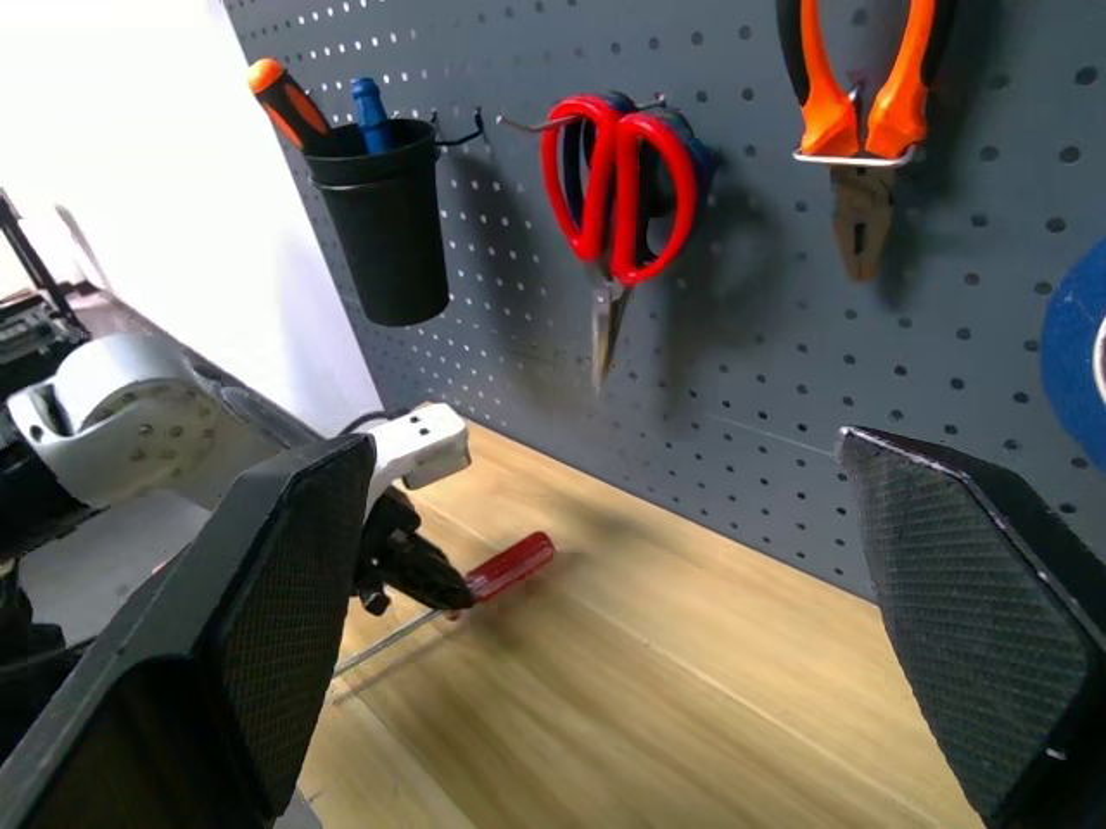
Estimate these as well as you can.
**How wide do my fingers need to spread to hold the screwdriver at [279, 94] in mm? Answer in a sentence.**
The real width of the screwdriver at [279, 94] is roughly 25 millimetres.

